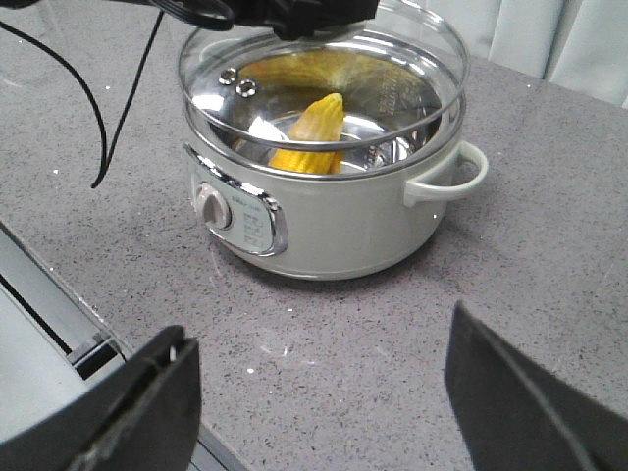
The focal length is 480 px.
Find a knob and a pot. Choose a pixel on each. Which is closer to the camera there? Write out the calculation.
Knob: at (212, 210), depth ≈ 38.3 cm
Pot: at (397, 66), depth ≈ 47.1 cm
Comparison: 38.3 < 47.1
Answer: knob
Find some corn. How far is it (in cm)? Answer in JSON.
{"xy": [319, 123], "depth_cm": 45.6}
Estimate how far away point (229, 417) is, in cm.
35.3
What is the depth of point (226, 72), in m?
0.454
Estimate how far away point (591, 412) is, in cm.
7.3
